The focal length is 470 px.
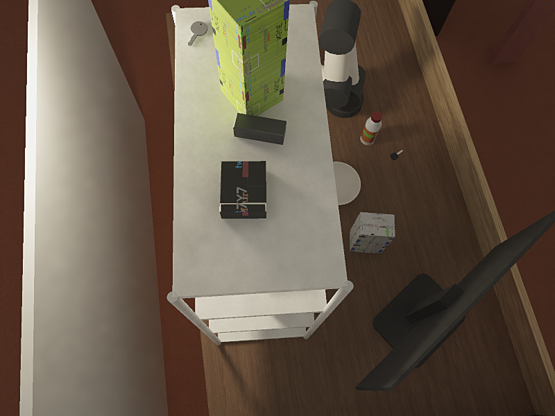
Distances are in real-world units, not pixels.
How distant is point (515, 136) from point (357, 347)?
1.56 metres

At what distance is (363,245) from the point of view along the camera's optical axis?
1.29m

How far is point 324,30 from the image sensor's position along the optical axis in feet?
3.91

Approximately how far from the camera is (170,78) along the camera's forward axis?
92.19 inches

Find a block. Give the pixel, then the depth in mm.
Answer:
(259,128), 681 mm

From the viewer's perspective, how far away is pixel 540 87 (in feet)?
7.81

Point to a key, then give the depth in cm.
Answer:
[197, 30], 77.4 cm

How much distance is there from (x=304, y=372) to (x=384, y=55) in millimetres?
1063

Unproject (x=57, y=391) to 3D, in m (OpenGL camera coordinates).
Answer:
(-0.405, -0.339, -0.868)

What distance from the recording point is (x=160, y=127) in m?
2.24

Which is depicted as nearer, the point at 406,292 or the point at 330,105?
the point at 406,292

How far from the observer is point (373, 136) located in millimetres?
1425

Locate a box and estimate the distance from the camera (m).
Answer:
(243, 189), 0.645 m

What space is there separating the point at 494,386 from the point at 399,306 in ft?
1.03

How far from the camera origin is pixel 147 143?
7.241ft

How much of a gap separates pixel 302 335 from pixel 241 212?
27.84 inches

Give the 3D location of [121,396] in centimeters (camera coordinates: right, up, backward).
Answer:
(-41.4, -49.8, -124.3)

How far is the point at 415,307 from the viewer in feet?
4.14

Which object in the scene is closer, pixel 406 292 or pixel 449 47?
pixel 406 292

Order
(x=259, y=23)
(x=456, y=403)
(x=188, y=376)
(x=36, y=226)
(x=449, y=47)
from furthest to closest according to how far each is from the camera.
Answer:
(x=449, y=47) > (x=188, y=376) > (x=456, y=403) > (x=36, y=226) > (x=259, y=23)

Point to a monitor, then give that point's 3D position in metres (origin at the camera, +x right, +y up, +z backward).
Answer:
(439, 309), at (0.366, -0.229, -1.061)
